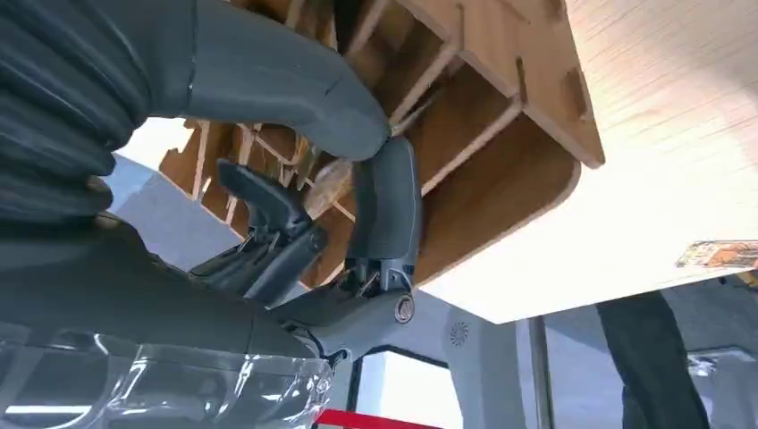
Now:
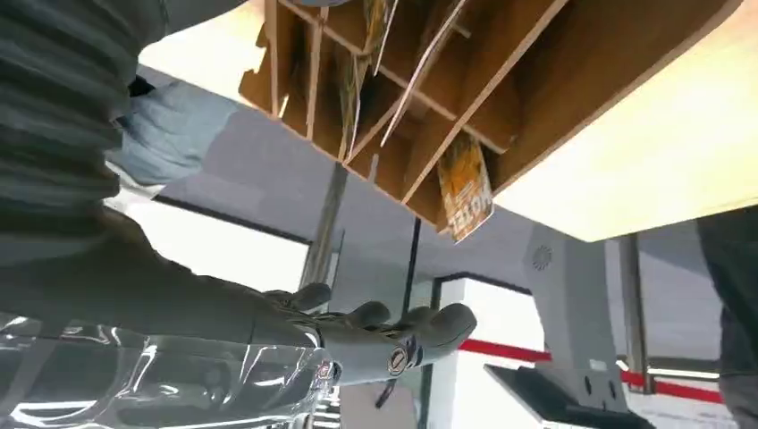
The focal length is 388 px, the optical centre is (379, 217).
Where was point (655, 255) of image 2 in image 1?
[560, 331]
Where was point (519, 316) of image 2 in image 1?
[439, 392]
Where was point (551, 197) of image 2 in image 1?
[462, 283]
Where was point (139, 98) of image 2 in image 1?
hidden
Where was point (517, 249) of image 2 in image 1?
[438, 323]
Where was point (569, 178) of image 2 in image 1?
[478, 267]
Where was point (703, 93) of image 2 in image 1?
[579, 207]
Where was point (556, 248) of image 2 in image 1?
[472, 325]
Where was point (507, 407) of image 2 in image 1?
out of view
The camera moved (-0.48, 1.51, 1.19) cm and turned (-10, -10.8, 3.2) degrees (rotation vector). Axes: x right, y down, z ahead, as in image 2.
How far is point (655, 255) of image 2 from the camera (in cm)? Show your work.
In image 1: (560, 331)
Lens distortion: small
Without the rotation = (560, 331) rotated by (10, 10.8, -3.2) degrees = (655, 256)
Parallax in y = 256 - 255 = 1 px, too small to triangulate
Depth ≈ 246.1 cm
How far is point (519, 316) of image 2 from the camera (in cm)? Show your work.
In image 1: (439, 392)
Lens distortion: small
Without the rotation = (439, 392) rotated by (10, 10.8, -3.2) degrees = (519, 316)
Parallax in x = 519 - 519 = 0 px, too small to triangulate
Depth ≈ 368.0 cm
